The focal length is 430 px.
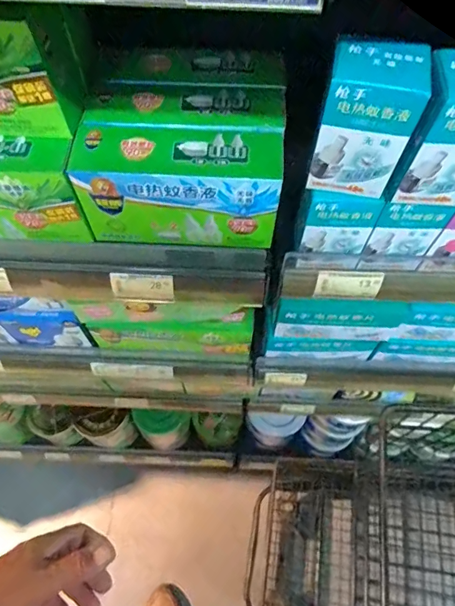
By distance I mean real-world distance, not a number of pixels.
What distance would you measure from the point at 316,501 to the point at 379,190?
0.932m

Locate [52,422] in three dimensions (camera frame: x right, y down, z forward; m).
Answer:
(-0.438, 0.298, 1.072)

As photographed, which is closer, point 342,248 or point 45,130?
point 45,130

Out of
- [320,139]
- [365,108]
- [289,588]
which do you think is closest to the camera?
[365,108]

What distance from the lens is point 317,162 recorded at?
0.327 meters

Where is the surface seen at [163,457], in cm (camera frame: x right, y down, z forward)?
(-17.2, 41.5, 115.2)

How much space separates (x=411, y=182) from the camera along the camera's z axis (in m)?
0.324

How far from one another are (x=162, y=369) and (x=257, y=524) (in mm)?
605

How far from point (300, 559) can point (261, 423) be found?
0.338m

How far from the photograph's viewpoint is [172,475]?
1.232m

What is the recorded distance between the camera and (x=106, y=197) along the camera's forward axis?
38.7 cm

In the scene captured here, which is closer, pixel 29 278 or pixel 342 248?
pixel 342 248

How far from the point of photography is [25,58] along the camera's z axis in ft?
1.023

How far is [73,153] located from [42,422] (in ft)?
3.019

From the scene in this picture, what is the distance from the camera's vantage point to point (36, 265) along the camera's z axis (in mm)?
449

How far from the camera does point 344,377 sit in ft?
2.380

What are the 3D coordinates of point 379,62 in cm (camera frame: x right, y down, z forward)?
(9.6, -15.1, 26.9)

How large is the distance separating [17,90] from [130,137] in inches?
3.67

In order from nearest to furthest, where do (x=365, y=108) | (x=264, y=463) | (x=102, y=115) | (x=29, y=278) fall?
(x=365, y=108) → (x=102, y=115) → (x=29, y=278) → (x=264, y=463)

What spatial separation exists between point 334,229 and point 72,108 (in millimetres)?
254

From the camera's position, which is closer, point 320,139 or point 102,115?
point 320,139

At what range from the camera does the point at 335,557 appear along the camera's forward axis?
39.56 inches

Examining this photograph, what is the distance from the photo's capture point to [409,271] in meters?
0.432
